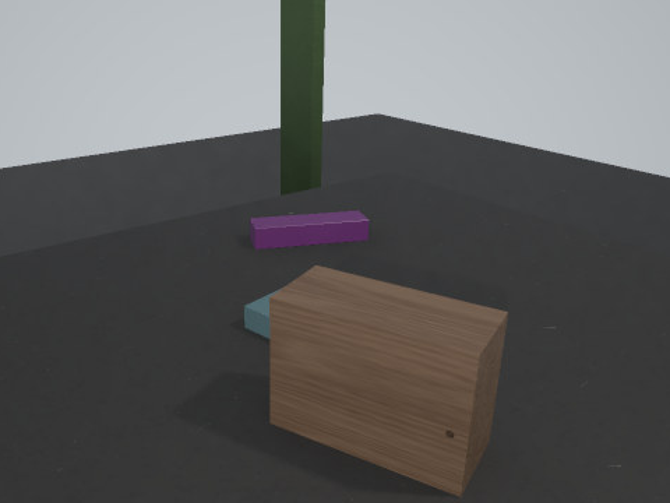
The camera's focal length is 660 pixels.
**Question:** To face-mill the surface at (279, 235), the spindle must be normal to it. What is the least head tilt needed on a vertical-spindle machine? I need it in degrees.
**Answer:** 90 degrees

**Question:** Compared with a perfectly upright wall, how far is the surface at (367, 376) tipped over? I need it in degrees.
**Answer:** 0 degrees

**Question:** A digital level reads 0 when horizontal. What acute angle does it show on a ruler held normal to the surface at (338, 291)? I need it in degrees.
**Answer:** 90 degrees

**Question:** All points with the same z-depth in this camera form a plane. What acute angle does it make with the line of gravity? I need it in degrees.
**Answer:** 22 degrees

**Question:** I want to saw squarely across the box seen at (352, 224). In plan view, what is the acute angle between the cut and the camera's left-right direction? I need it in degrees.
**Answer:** 72 degrees

